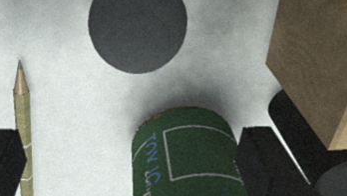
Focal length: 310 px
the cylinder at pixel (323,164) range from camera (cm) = 15.2
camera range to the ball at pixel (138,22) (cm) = 11.7
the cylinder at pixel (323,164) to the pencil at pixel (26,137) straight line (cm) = 15.9
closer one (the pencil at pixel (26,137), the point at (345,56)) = point at (345,56)
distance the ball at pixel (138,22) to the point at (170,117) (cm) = 7.6
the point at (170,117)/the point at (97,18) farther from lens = point at (170,117)
